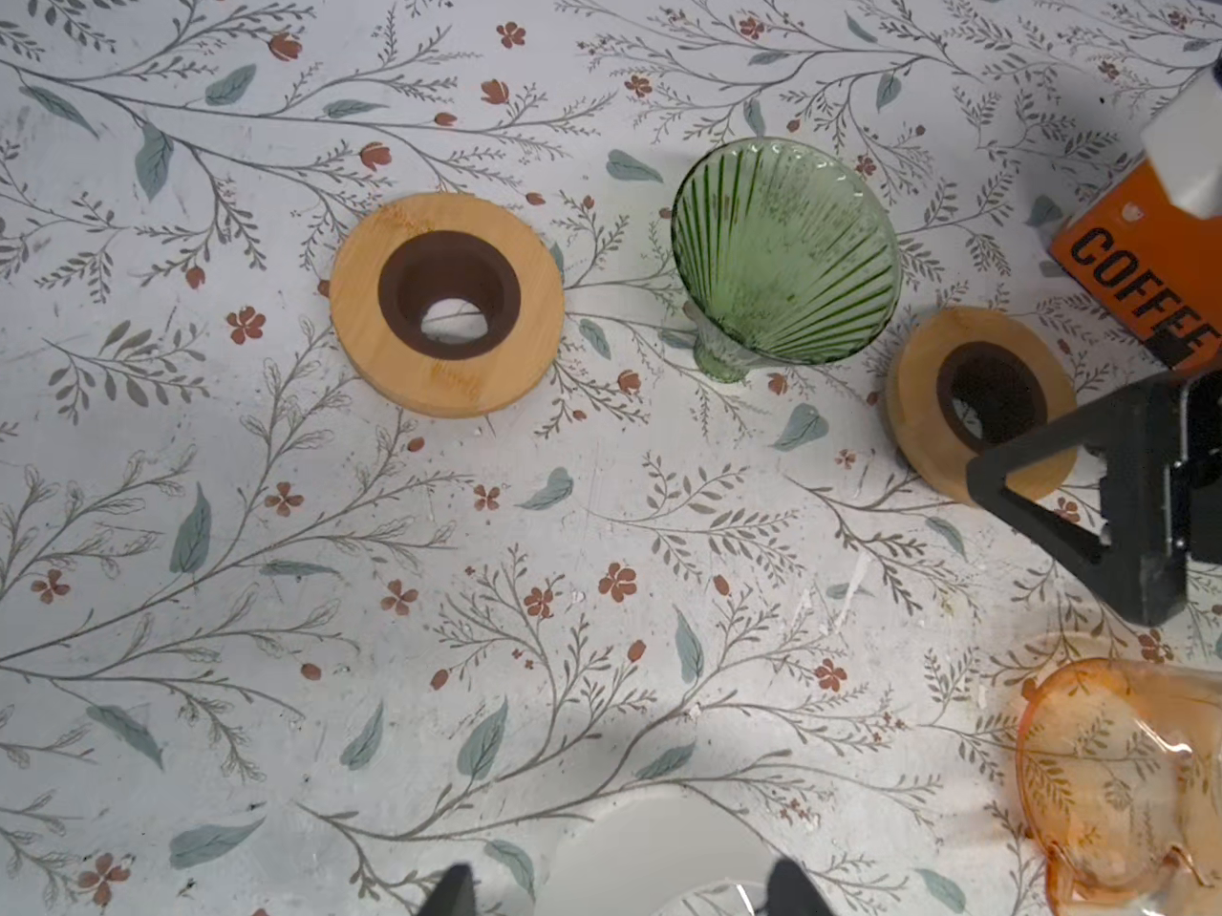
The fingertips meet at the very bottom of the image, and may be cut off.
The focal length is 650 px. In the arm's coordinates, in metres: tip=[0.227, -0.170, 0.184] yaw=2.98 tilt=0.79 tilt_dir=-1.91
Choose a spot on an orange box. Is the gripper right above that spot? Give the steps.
Orange box: at (1188, 276)
Spot straight below the gripper: (533, 810)
Gap right in the image ≈ 0.338 m
Gap up in the image ≈ 0.247 m
Image right, in the arm's axes = (cos(yaw), sin(yaw)) = (cos(2.98), sin(2.98)) = (-0.987, 0.161)
Image up, in the arm's axes = (-sin(yaw), cos(yaw)) = (-0.161, -0.987)
Move = gap right × image right + gap up × image up = 0.338 × (-0.987, 0.161) + 0.247 × (-0.161, -0.987) = (-0.373, -0.189) m
Target = tip + move = (0.227, -0.170) + (-0.373, -0.189) = (-0.146, -0.359) m
Length of the move = √((-0.373)² + (-0.189)²) = 0.418 m
Lined up (within 0.02 m)? 0.418 ≥ 0.02, so no
